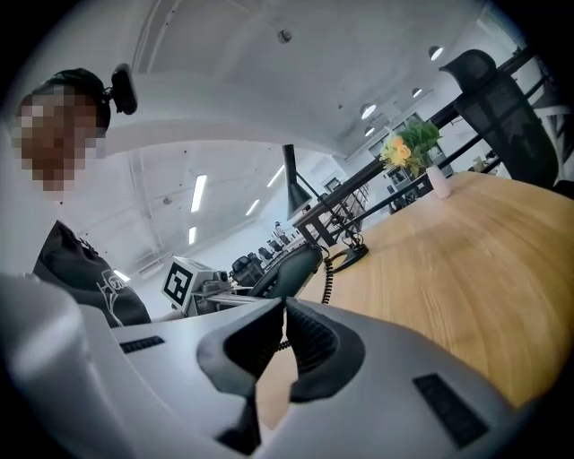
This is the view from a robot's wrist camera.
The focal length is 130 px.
> As seen in the photo, which lies farther from the camera: the handset at (291, 269) or the spot at pixel (266, 142)?
Options: the spot at pixel (266, 142) | the handset at (291, 269)
the spot at pixel (266, 142)
> Which is nearest the camera out of the spot at pixel (178, 217) and the spot at pixel (301, 260)?
Options: the spot at pixel (301, 260) | the spot at pixel (178, 217)
the spot at pixel (301, 260)
> The spot at pixel (239, 169) and the spot at pixel (339, 307): which of them is farther from the lens?
Options: the spot at pixel (239, 169) | the spot at pixel (339, 307)
the spot at pixel (239, 169)
> Tell me the distance from the camera to the spot at pixel (317, 142).
Options: 6.067m | 1.988m | 2.884m | 4.183m
2.884m
> How far into the scene is the spot at pixel (305, 255), counting from the camera?
Options: 0.090m | 0.191m | 0.405m | 0.043m
0.191m
> Work out how far the spot at pixel (178, 217) is from the spot at pixel (305, 255).
Options: 4.694m | 2.367m
4.694m
